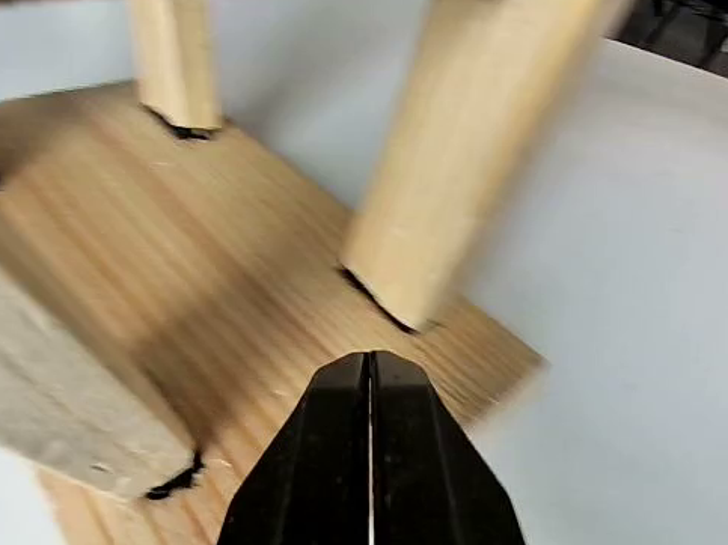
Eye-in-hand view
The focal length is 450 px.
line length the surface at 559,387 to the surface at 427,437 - 12 cm.
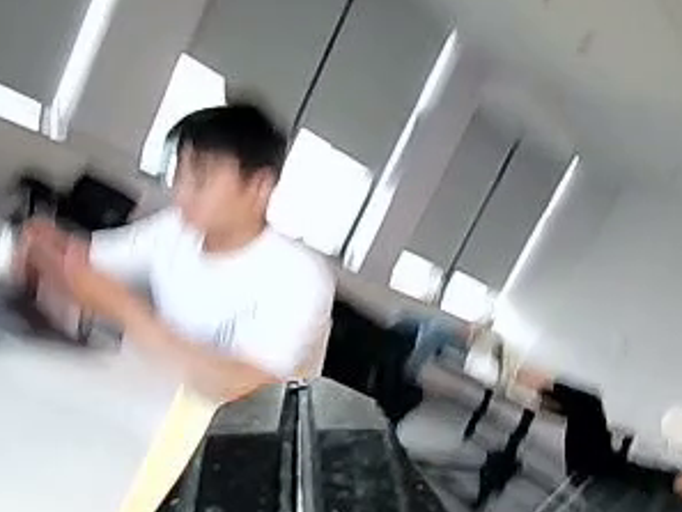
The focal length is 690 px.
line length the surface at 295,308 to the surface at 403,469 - 115 cm.
